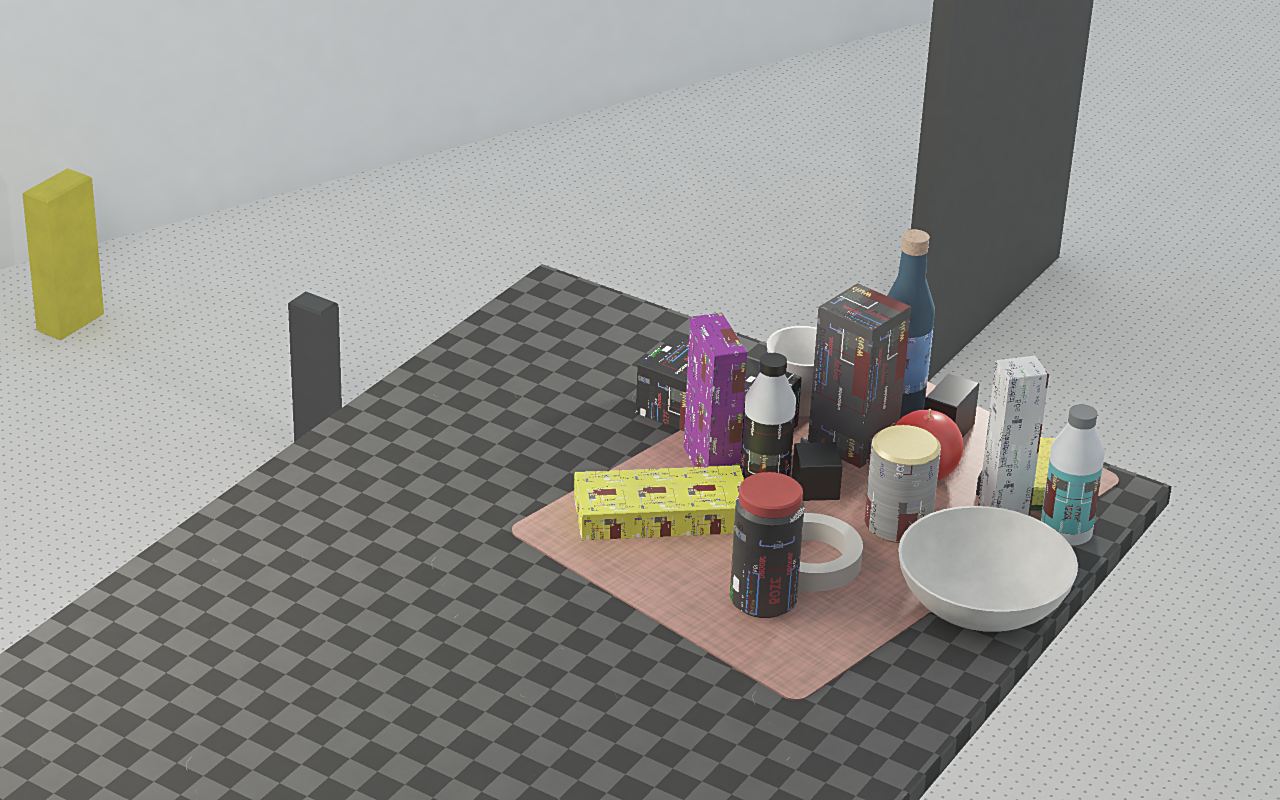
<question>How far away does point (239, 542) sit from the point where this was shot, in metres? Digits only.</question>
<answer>2.89</answer>
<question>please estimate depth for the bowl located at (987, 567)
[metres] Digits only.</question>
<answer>2.88</answer>
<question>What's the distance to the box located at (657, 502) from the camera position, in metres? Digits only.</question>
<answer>2.91</answer>
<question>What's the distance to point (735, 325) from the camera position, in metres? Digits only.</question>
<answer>4.96</answer>
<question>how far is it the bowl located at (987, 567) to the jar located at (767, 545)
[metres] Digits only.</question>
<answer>0.28</answer>
